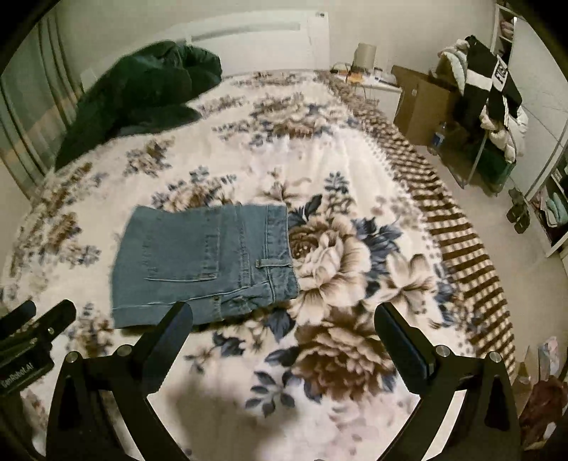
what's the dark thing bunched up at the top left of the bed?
dark green blanket

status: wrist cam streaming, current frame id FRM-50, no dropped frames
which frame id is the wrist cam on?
FRM-50

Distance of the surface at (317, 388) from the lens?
0.194 m

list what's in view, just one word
bed, denim, blanket, curtain, box, bottle, gripper

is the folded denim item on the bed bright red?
No, the folded denim item is blue.

